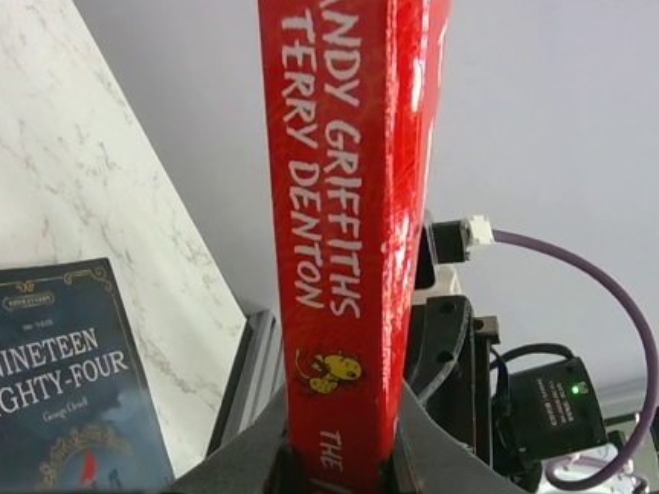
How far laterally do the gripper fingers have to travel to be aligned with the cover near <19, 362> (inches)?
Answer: It comes to 7.1 in left.
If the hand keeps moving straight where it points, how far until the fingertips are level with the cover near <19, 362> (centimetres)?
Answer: That'd be 10.4 cm.
